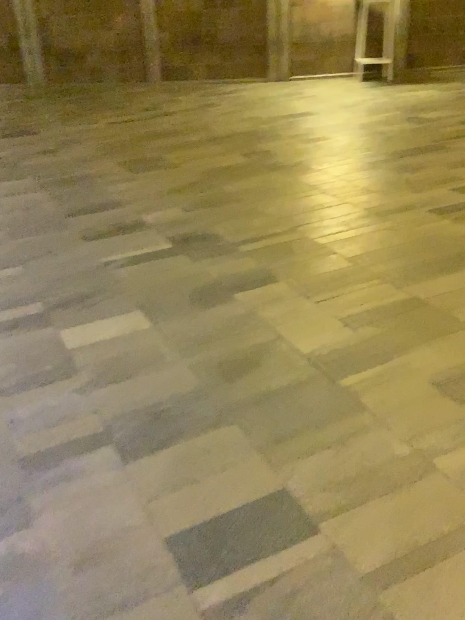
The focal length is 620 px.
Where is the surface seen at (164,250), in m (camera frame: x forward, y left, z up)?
(3.72, 0.40, 0.36)

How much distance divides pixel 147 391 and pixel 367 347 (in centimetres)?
95

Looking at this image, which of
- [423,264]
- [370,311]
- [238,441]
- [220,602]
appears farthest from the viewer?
[423,264]

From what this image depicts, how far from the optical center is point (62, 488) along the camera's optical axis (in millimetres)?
1975

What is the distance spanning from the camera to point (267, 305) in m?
3.04

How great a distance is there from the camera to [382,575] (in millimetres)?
1627

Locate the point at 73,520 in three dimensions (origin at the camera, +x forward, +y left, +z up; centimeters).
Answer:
(185, 47, -62)

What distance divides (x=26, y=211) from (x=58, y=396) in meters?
2.48

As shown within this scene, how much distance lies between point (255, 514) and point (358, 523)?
0.30m

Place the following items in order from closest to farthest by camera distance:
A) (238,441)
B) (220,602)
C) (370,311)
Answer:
(220,602) → (238,441) → (370,311)

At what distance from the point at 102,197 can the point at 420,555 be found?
147 inches

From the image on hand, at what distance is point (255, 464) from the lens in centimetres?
203

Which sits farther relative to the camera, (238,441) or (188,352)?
(188,352)

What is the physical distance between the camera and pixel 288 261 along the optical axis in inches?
138

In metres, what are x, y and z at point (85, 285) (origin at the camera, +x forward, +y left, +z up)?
(3.33, 0.78, 0.13)

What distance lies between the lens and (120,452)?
2110mm

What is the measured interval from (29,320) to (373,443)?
174 cm

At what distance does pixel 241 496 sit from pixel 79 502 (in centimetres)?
49

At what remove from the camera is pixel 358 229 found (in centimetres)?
389

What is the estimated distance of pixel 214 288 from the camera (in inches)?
127

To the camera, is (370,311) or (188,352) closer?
(188,352)

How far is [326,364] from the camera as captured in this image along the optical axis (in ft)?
8.39
